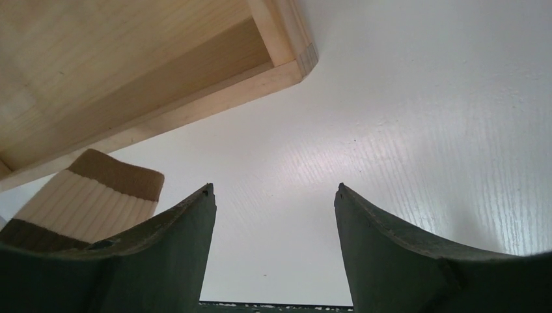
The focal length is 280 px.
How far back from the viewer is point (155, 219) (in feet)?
0.316

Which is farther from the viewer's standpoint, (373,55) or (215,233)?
(215,233)

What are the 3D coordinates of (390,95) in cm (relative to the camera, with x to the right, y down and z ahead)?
(8.7, -4.7, 21.8)

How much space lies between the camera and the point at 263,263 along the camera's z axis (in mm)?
391

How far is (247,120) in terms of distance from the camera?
0.893 ft

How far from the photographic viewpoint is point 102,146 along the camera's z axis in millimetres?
280

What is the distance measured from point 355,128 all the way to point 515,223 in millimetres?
163

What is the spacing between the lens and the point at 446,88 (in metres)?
0.203

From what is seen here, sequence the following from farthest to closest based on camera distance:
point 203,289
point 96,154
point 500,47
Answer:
point 203,289, point 96,154, point 500,47

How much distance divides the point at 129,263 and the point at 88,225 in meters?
0.162

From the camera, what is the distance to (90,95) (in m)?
0.313

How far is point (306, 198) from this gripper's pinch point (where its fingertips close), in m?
0.158

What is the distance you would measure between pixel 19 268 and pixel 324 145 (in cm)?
23.7

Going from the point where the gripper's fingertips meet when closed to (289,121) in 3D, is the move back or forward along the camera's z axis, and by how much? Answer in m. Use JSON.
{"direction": "forward", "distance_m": 0.108}

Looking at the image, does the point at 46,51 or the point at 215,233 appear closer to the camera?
the point at 46,51

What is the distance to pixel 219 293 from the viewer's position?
1.580 feet

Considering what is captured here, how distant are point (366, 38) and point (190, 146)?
0.210 meters

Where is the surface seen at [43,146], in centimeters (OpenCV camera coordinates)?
(-33.9, -1.5, 40.0)

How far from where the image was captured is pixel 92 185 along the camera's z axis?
0.206 meters

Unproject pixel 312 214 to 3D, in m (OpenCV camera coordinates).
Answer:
(0.038, 0.065, 0.312)

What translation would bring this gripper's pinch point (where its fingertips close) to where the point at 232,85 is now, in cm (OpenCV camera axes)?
(-3.0, -6.7, 4.8)

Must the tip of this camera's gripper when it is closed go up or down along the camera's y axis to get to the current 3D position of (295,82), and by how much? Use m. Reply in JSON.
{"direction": "up", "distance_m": 0.065}

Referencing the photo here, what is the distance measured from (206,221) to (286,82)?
10.3 cm

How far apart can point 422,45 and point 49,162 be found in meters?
0.411

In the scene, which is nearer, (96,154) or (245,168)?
(96,154)

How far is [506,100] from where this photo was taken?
0.195 meters

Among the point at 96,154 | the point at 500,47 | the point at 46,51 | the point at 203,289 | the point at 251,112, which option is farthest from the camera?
the point at 203,289
